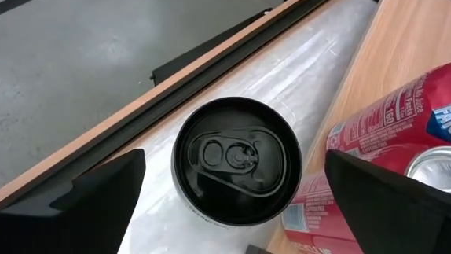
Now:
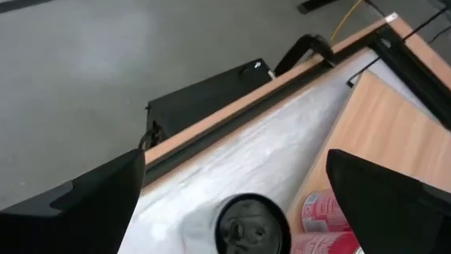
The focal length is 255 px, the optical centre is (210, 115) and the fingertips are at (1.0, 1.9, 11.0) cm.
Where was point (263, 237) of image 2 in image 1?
[256, 156]
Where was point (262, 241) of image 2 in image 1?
[254, 162]
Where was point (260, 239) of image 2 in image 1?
[250, 160]
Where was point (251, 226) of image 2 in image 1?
[232, 145]
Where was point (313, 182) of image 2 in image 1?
[337, 112]
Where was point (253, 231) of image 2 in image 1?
[236, 151]
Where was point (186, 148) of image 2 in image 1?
[180, 89]
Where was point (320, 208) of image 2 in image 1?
[350, 135]
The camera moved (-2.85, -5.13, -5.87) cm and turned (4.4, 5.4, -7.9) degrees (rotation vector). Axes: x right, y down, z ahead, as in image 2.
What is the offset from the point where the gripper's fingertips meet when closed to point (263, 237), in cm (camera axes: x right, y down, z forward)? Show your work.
Same point in image 1: (256, 156)
Lens distortion: small
With the camera's turn undone = (256, 156) rotated by (-4.4, -5.4, 7.9) degrees = (225, 180)
Parallax in y = 180 - 237 = -57 px
Pixels from centre = 180 - 115 = 65 px
Depth = (focal length * move down - pixels from centre * move ahead) / parallax = (255 * (-5.13) - 65 * (-5.87)) / (-57) = (-1308.15 - (-381.55)) / (-57) = -926.6 / (-57) = 16.3 cm
Right of the camera = (x - centre x) * depth / focal length = (263 - 210) * 16.3 / 255 = 3.4 cm
Down from the camera = (y - centre y) * depth / focal length = (237 - 115) * 16.3 / 255 = 7.8 cm
From the fingertips = (right, down, depth) - fingertips = (3.4, 7.8, 16.3) - (1.0, 1.9, 11.0) = (2.4, 5.9, 5.3) cm
Between the fingers? no
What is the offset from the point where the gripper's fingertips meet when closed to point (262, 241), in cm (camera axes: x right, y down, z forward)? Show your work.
Same point in image 1: (254, 162)
Lens distortion: small
With the camera's turn undone = (254, 162) rotated by (-4.4, -5.4, 7.9) degrees = (222, 186)
Parallax in y = 186 - 241 = -55 px
Pixels from centre = 186 - 115 = 71 px
Depth = (focal length * move down - pixels from centre * move ahead) / parallax = (255 * (-5.13) - 71 * (-5.87)) / (-55) = (-1308.15 - (-416.77)) / (-55) = -891.38 / (-55) = 16.2 cm
Right of the camera = (x - centre x) * depth / focal length = (262 - 210) * 16.2 / 255 = 3.3 cm
Down from the camera = (y - centre y) * depth / focal length = (241 - 115) * 16.2 / 255 = 8.0 cm
From the fingertips = (right, down, depth) - fingertips = (3.3, 8.0, 16.2) - (1.0, 1.9, 11.0) = (2.3, 6.1, 5.2) cm
Between the fingers? no
